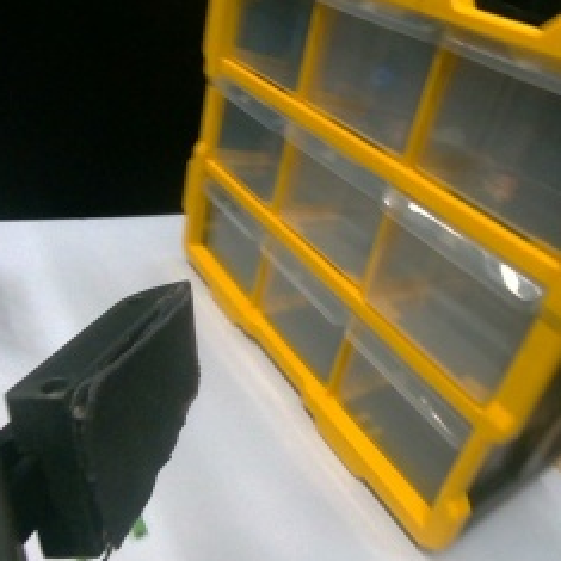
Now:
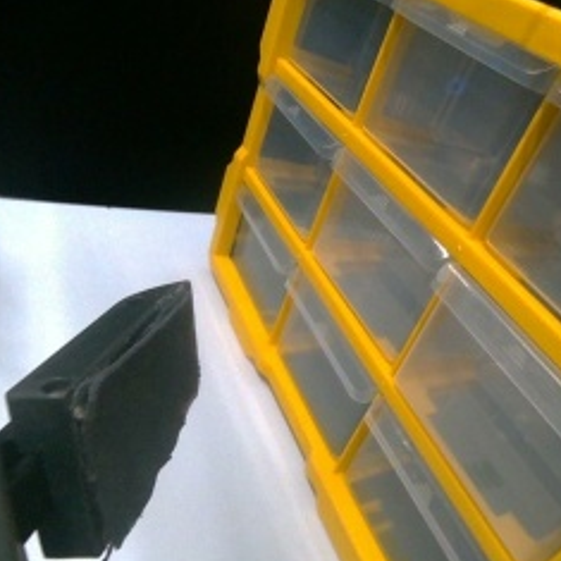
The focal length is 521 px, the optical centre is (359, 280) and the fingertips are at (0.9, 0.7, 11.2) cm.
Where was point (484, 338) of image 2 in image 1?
[426, 237]
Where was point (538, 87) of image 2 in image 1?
[434, 39]
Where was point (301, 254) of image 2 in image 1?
[269, 220]
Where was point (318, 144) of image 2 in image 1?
[269, 122]
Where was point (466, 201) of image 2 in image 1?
[397, 140]
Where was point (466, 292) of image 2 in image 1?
[407, 207]
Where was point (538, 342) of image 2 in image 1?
[465, 229]
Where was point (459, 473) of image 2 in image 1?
[428, 356]
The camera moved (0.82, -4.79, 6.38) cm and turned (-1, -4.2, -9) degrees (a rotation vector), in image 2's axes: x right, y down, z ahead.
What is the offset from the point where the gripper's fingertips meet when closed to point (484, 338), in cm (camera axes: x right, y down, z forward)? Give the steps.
Same point in image 1: (426, 237)
Lens distortion: small
Without the rotation = (426, 237) rotated by (1, 4.2, 9) degrees = (472, 241)
Shift in y = 241 − 338 = -97 px
Pixels from centre = 241 − 280 = -39 px
Depth = (focal length × move down − pixels from centre × move ahead) ÷ shift = (521 × (-4.79) − (-39) × 6.38) ÷ (-97) = (-2495.59 − (-248.82)) ÷ (-97) = -2246.77 ÷ (-97) = 23.2 cm
Right of the camera = (x − centre x) × depth ÷ focal length = (484 − 359) × 23.2 ÷ 521 = 5.6 cm
Down from the camera = (y − centre y) × depth ÷ focal length = (338 − 280) × 23.2 ÷ 521 = 2.6 cm
From the fingertips = (right, down, depth) − fingertips = (5.6, 2.6, 23.2) − (0.9, 0.7, 11.2) = (4.7, 1.9, 12.0) cm
Between the fingers? no
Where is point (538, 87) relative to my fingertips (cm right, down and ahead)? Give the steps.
Same point in image 1: (434, 39)
Lens distortion: small
Without the rotation = (434, 39) rotated by (1, 4.2, 9) degrees = (513, 42)
Shift in y = 42 − 87 = -45 px
Pixels from centre = 42 − 280 = -238 px
Depth = (focal length × move down − pixels from centre × move ahead) ÷ shift = (521 × (-4.79) − (-238) × 6.38) ÷ (-45) = (-2495.59 − (-1518.44)) ÷ (-45) = -977.15 ÷ (-45) = 21.7 cm
Right of the camera = (x − centre x) × depth ÷ focal length = (538 − 359) × 21.7 ÷ 521 = 7.5 cm
Down from the camera = (y − centre y) × depth ÷ focal length = (87 − 280) × 21.7 ÷ 521 = -8.0 cm
From the fingertips = (right, down, depth) − fingertips = (7.5, -8.0, 21.7) − (0.9, 0.7, 11.2) = (6.6, -8.7, 10.5) cm
Between the fingers? no
